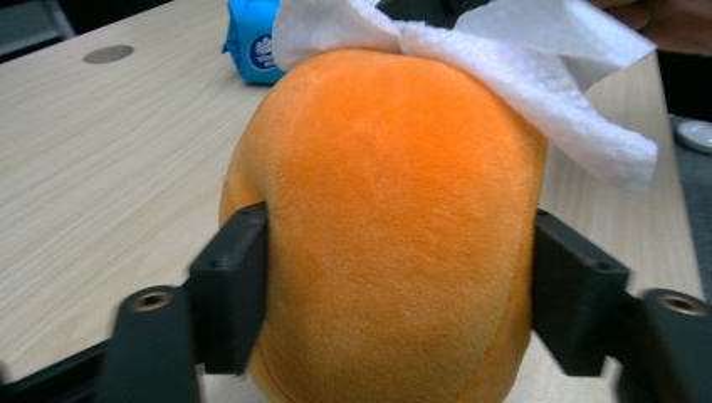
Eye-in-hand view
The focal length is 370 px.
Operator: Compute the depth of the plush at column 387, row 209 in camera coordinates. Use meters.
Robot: I'd say 0.074 meters.
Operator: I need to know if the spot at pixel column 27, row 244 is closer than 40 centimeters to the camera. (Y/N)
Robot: Y
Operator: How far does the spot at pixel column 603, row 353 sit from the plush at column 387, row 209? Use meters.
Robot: They're about 0.051 meters apart.
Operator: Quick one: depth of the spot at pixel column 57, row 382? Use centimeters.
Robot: Depth: 5.7 centimeters.
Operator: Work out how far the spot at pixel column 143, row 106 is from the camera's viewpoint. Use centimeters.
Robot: Somewhere near 30.6 centimeters.
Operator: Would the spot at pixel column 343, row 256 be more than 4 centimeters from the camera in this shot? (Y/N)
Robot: Y
